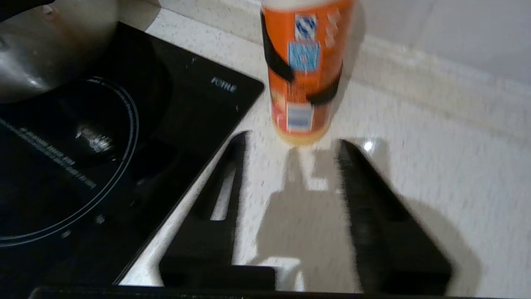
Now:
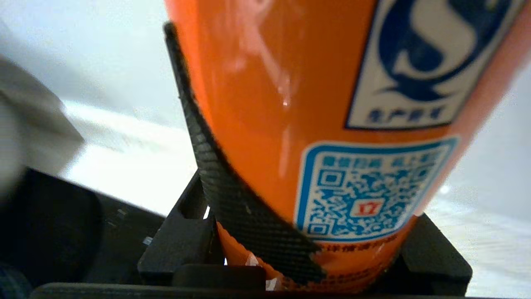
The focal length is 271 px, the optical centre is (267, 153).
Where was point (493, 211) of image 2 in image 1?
[494, 78]
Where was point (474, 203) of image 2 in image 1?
[478, 70]
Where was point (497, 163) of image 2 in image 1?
[508, 27]
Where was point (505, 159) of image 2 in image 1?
[517, 22]
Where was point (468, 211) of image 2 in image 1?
[471, 77]
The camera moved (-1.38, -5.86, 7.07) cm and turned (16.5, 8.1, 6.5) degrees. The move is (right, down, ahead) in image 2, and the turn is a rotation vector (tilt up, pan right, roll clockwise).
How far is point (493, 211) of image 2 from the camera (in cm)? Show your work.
In image 1: (494, 78)
Lens distortion: small
Without the rotation = (494, 78) rotated by (-16.5, -8.1, -6.5) degrees = (423, 141)
Parallax in x = 423 - 493 = -70 px
Pixels from centre = 423 - 267 = 156 px
Depth = (focal length * move right - pixels from centre * move ahead) / parallax = (271 * (-1.38) - 156 * 7.07) / (-70) = (-373.98 - 1102.92) / (-70) = -1476.9 / (-70) = 21.1 cm
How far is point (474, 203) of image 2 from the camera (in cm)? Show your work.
In image 1: (478, 70)
Lens distortion: small
Without the rotation = (478, 70) rotated by (-16.5, -8.1, -6.5) degrees = (409, 136)
Parallax in y = 136 - 203 = -67 px
Pixels from centre = 136 - 153 = -17 px
Depth = (focal length * move down - pixels from centre * move ahead) / parallax = (271 * (-5.86) - (-17) * 7.07) / (-67) = (-1588.06 - (-120.19)) / (-67) = -1467.87 / (-67) = 21.9 cm
